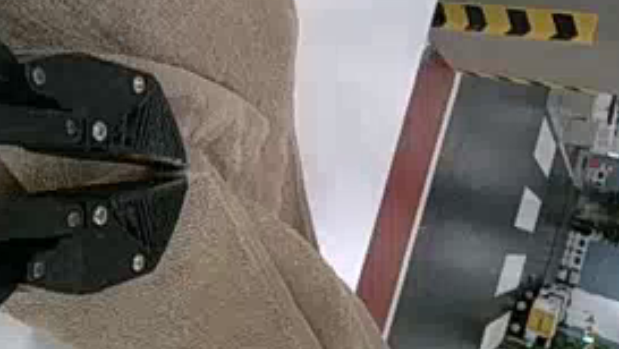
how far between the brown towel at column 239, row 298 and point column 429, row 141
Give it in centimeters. Best guess: 286.4cm.
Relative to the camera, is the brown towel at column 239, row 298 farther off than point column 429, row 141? no
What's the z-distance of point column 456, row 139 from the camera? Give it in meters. Approximately 3.424m.
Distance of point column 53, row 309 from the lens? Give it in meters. Depth: 0.216m.
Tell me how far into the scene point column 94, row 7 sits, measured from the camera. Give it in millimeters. Depth: 221mm.
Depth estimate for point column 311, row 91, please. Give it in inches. I'd estimate 15.6in.
